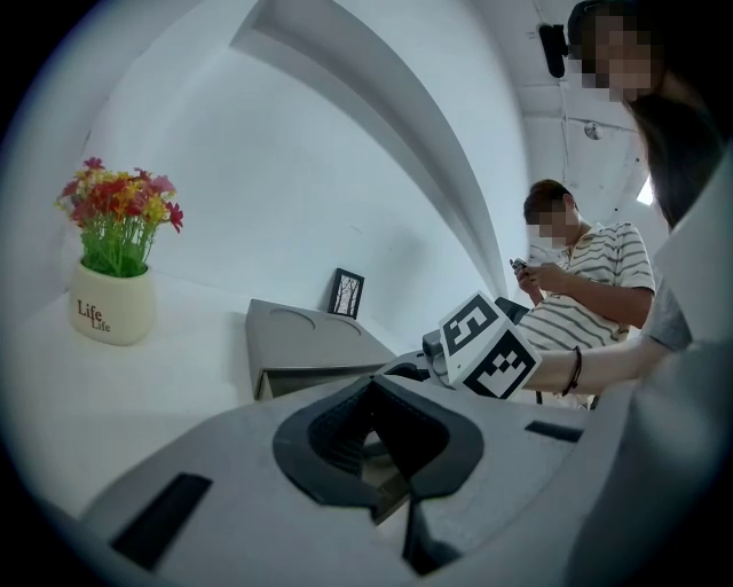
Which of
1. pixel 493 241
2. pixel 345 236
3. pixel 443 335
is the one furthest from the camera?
pixel 493 241

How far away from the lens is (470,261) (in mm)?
1186

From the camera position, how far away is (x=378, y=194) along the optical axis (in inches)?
20.86

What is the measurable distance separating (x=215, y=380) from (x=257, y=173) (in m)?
0.419

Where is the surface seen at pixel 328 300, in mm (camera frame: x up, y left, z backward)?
(-27, 131, -554)

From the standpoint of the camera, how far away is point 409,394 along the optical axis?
0.264 feet

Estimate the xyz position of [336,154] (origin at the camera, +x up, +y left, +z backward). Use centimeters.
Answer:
(38.4, 8.9, -40.0)

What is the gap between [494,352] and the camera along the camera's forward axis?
0.105m

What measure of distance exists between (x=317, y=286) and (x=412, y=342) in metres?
0.724

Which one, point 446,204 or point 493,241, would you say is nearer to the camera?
point 446,204

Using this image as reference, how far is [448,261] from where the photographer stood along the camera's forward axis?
3.156 feet

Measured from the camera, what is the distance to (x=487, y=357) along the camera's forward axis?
10.6 centimetres

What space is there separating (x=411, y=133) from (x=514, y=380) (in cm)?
76.8

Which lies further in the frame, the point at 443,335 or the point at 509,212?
the point at 509,212

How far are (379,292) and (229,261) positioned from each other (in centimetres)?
51.6

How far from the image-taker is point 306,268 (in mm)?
477

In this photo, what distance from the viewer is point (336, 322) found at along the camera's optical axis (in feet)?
1.187
